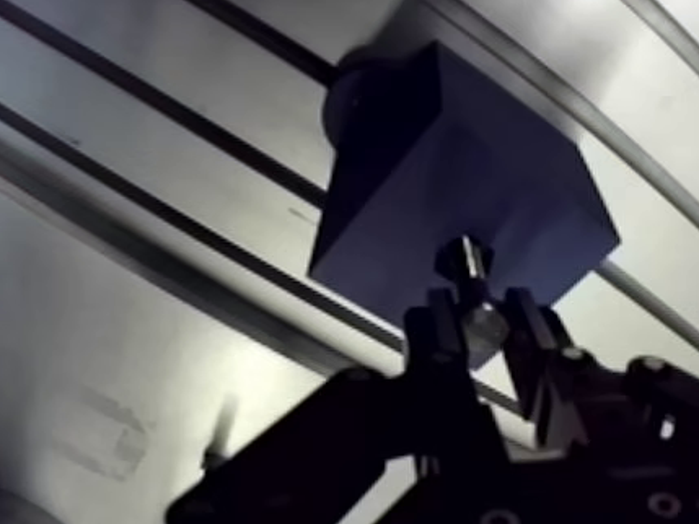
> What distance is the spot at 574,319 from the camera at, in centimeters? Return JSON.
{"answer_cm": 29.7}
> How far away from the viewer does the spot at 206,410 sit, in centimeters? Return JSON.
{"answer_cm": 34.9}
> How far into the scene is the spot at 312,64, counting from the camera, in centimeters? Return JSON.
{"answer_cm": 24.1}
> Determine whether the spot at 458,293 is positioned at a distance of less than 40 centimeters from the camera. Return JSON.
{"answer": true}
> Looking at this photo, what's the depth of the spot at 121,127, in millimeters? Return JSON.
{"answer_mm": 258}
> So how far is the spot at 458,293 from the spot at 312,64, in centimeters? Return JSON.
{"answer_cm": 11.5}
